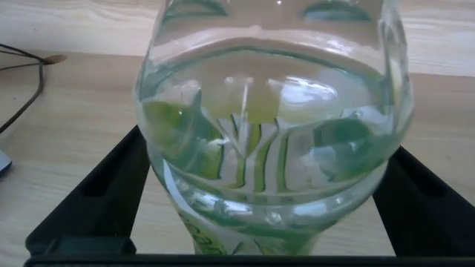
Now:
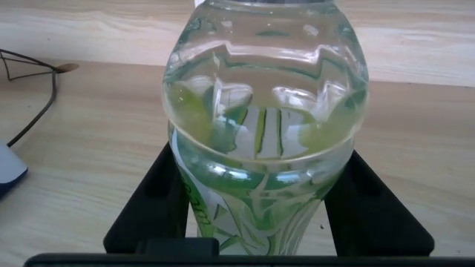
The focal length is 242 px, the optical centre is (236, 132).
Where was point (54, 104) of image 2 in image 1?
[41, 96]
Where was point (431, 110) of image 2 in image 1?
[430, 100]
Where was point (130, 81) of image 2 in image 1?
[121, 72]
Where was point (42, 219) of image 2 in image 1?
[28, 214]
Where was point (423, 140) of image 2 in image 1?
[423, 129]
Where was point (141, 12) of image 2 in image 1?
[132, 0]
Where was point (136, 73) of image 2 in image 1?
[128, 64]
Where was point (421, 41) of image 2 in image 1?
[420, 30]
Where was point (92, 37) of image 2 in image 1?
[81, 27]
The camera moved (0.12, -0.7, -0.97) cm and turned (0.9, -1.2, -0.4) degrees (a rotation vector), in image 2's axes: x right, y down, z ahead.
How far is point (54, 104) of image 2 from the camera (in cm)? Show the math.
Match in image 1: (41, 96)
Lens distortion: small
Corrected for the turn = (41, 96) rotated by (-0.9, 1.2, 0.4) degrees = (50, 99)
Parallax in y = 99 − 104 = -5 px, too small to triangulate
Depth by eye ≈ 39.8 cm
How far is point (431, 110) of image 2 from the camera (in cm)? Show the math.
Match in image 1: (430, 100)
Lens distortion: small
Corrected for the turn = (430, 100) rotated by (-0.9, 1.2, 0.4) degrees = (438, 105)
Parallax in x = 438 − 431 = 7 px, too small to triangulate
Depth by eye ≈ 33.3 cm
